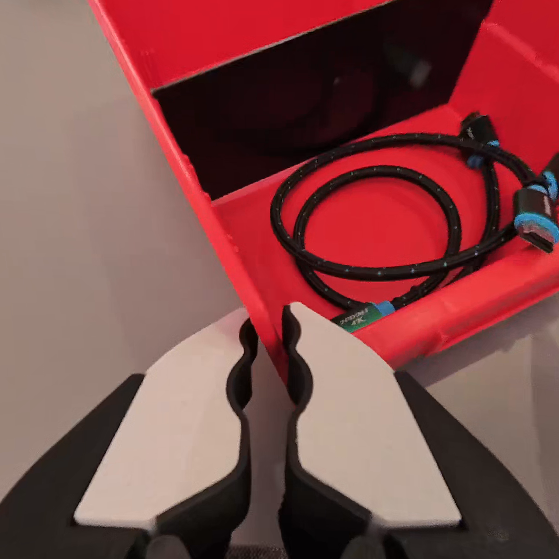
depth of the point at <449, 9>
231 mm.
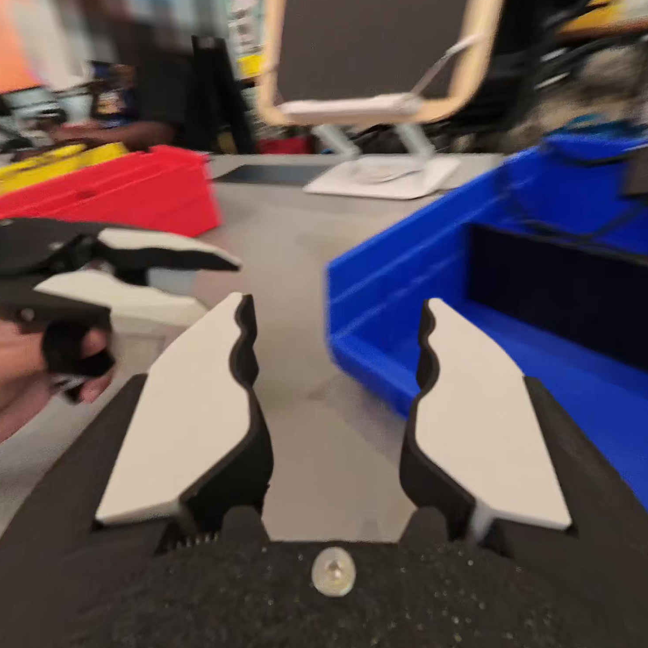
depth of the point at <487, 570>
48 mm.
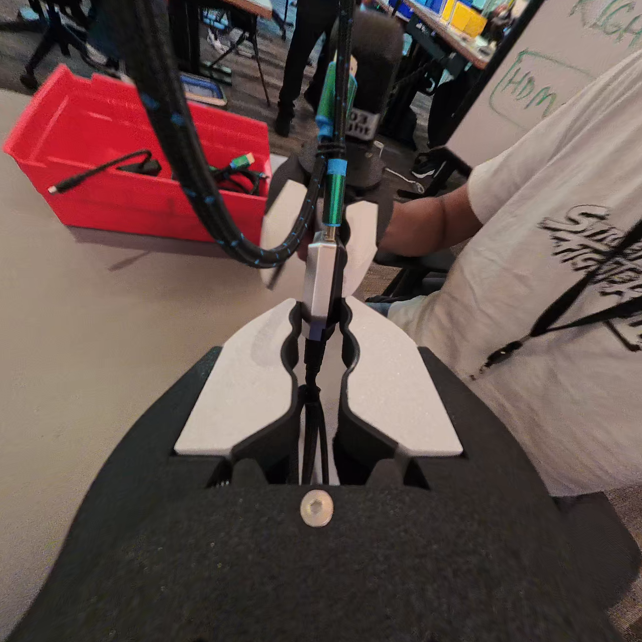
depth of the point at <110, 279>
340 mm.
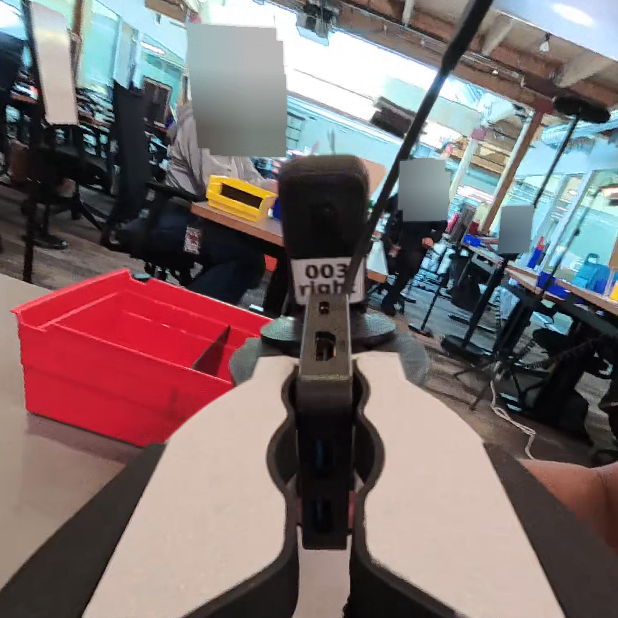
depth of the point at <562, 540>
66 mm.
